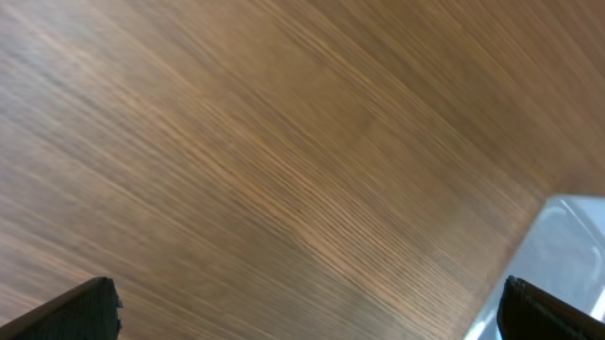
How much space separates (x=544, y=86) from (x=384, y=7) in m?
0.164

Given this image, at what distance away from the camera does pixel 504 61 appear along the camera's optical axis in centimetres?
30.9

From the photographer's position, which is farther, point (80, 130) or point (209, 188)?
point (209, 188)

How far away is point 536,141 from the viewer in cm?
32.7

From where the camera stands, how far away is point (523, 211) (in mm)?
326

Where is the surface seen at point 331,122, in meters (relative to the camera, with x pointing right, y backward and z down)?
(0.019, -0.258, -0.031)

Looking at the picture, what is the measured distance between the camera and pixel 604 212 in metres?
0.314

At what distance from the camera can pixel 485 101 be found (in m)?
0.304

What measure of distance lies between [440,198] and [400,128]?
6.3 centimetres

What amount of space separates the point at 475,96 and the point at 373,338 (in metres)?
0.194

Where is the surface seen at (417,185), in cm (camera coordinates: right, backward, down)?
(8.3, -28.6, 1.1)

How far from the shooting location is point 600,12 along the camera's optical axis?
0.347 m

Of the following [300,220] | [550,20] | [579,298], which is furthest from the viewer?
[579,298]

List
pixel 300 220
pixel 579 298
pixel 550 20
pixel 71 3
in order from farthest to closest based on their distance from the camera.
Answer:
pixel 579 298 > pixel 550 20 > pixel 300 220 > pixel 71 3

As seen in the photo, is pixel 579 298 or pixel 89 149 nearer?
pixel 89 149

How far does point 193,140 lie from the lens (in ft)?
0.750

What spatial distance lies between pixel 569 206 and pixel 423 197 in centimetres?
15.1

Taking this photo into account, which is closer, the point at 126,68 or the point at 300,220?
the point at 126,68

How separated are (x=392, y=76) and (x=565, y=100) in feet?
0.580

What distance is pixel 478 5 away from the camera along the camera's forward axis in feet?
0.971

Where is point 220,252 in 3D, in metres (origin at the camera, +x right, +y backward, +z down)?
(-0.048, -0.238, 0.049)

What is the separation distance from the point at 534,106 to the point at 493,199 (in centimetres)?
8.7

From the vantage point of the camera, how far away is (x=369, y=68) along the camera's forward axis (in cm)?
26.6
